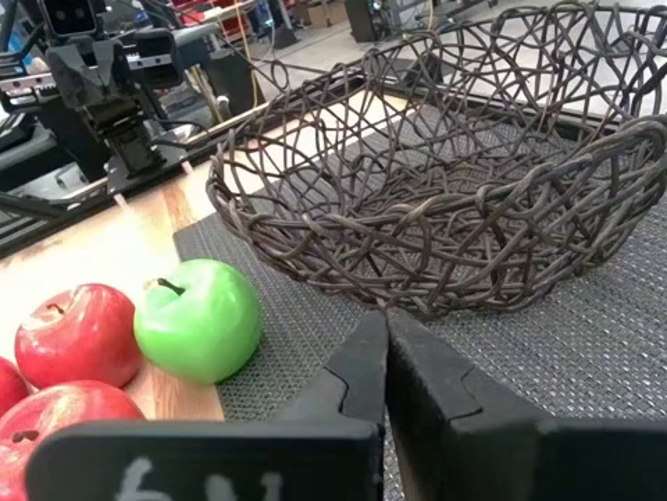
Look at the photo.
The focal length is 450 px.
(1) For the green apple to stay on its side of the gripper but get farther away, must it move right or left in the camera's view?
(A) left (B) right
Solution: (A) left
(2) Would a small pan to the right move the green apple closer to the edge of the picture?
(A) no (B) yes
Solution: (B) yes
